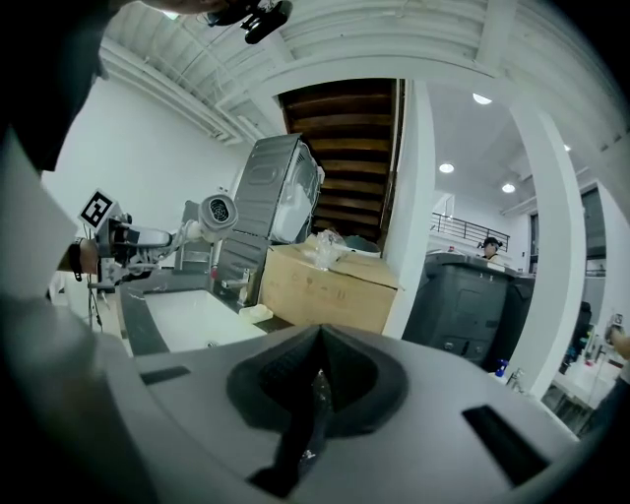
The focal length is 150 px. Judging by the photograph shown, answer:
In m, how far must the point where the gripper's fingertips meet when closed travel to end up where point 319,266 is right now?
0.410

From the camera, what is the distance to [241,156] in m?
2.358

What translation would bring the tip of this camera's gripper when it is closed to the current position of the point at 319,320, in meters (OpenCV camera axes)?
(0.006, 0.207, 0.406)

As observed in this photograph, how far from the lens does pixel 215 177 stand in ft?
6.638

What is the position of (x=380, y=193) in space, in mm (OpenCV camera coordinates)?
(796, -738, 1798)

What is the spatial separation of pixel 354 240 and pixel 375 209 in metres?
0.874

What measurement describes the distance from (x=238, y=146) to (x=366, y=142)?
229.5 centimetres

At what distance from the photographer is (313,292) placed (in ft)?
1.685

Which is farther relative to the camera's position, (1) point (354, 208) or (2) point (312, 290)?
(1) point (354, 208)

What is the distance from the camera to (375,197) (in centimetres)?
195.2

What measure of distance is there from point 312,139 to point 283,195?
1.254 m

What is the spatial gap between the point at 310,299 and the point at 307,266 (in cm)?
12.3

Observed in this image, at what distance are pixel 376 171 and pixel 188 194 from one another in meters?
2.611

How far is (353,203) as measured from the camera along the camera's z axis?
82.80 inches

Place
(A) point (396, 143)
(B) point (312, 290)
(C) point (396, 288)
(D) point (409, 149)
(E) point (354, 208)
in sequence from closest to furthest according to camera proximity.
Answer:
(C) point (396, 288) < (B) point (312, 290) < (D) point (409, 149) < (A) point (396, 143) < (E) point (354, 208)

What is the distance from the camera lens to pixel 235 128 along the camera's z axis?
1683 millimetres

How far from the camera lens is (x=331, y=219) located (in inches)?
97.56

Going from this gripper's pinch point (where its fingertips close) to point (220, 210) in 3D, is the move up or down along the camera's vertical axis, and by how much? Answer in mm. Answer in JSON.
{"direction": "up", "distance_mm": 123}

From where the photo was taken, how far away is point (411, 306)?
1.892 feet

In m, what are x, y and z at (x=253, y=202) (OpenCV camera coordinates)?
(-0.492, -0.352, 1.019)

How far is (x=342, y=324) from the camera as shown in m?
0.482

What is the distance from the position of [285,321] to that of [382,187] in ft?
6.263

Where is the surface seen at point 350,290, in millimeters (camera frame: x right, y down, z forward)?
(100, 133, 462)

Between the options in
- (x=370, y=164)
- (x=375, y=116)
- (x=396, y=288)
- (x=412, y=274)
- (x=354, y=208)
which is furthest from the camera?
(x=354, y=208)

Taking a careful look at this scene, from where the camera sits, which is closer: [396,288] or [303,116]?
[396,288]

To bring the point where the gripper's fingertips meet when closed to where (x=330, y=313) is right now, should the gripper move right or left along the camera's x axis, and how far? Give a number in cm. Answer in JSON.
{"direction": "right", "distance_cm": 4.4}

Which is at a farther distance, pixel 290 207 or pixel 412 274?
pixel 290 207
